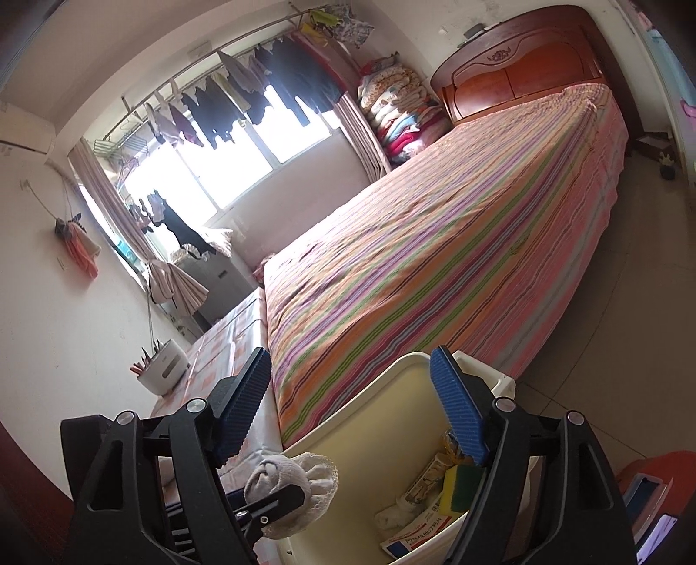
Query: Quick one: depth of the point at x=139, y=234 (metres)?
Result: I'd estimate 1.50 metres.
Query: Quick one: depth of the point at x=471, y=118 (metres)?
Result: I'd estimate 1.73 metres.
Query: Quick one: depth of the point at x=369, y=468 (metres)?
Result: I'd estimate 0.25 metres.
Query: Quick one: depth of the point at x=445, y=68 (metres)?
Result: I'd estimate 1.62 metres.
